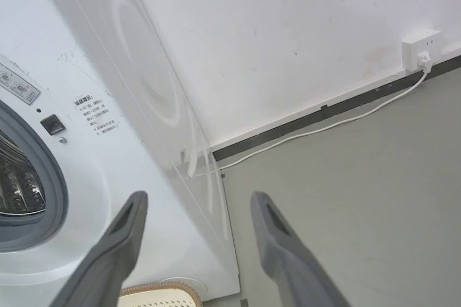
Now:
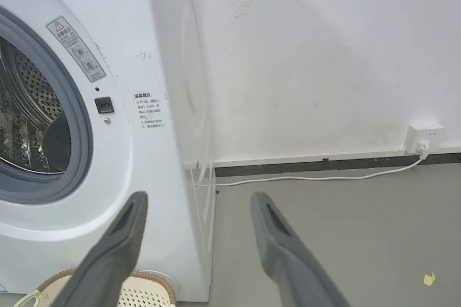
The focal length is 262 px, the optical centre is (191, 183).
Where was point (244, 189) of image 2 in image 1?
[249, 164]
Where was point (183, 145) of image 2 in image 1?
[150, 140]
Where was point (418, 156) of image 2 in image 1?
[421, 71]
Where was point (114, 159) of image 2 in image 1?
[88, 178]
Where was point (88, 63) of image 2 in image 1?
[18, 86]
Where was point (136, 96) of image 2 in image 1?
[76, 104]
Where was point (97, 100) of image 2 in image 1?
[44, 122]
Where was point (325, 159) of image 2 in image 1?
[324, 106]
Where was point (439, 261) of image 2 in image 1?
out of view
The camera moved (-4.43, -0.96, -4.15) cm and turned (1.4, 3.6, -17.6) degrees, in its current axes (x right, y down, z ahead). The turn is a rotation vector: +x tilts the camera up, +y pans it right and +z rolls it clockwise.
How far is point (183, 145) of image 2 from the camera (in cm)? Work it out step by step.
Same point in image 1: (150, 140)
Lens distortion: small
Corrected for the turn = (150, 140) rotated by (-1.4, -3.6, 17.6) degrees = (148, 133)
Shift in x = 148 - 183 = -35 px
Pixels from centre = 148 - 191 = -43 px
Depth = (focal length * move right - pixels from centre * move ahead) / shift = (262 * (-4.43) - (-43) * (-4.15)) / (-35) = (-1160.66 - 178.45) / (-35) = -1339.11 / (-35) = 38.3 cm
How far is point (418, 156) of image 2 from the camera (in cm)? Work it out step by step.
Same point in image 1: (421, 71)
Lens distortion: too large to triangulate
Estimated depth: about 84.8 cm
